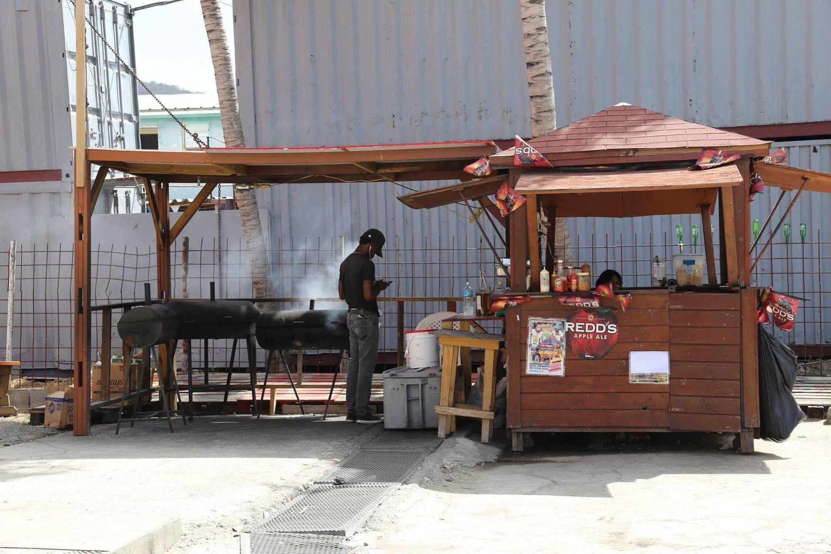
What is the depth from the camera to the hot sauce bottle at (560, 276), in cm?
788.7
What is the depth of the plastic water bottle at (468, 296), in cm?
932.8
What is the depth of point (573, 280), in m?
7.910
